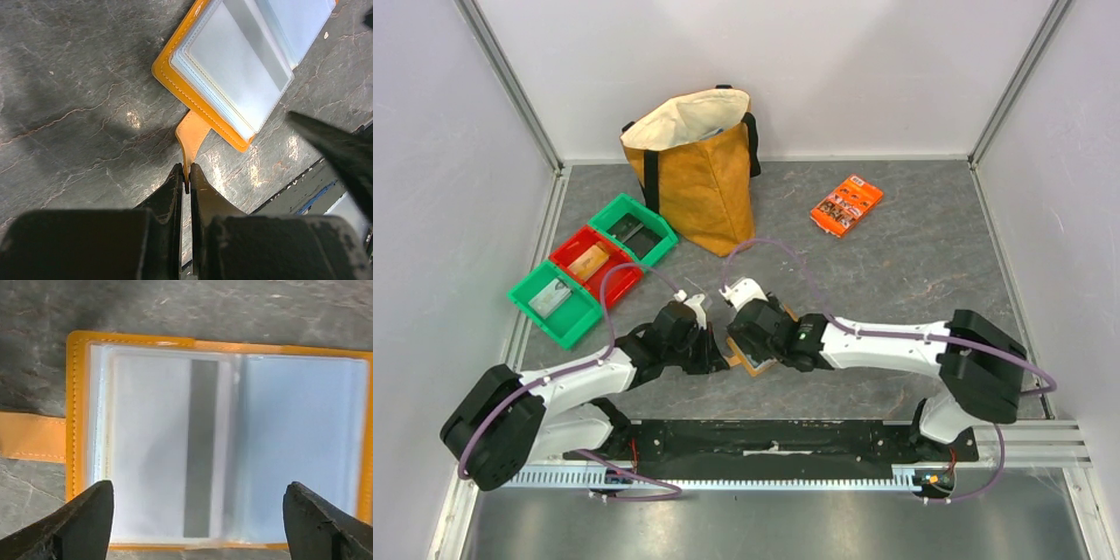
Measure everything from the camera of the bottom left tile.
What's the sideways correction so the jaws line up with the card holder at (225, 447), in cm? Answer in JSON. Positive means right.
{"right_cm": 1.4}
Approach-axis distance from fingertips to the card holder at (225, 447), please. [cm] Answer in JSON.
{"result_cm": 4.3}
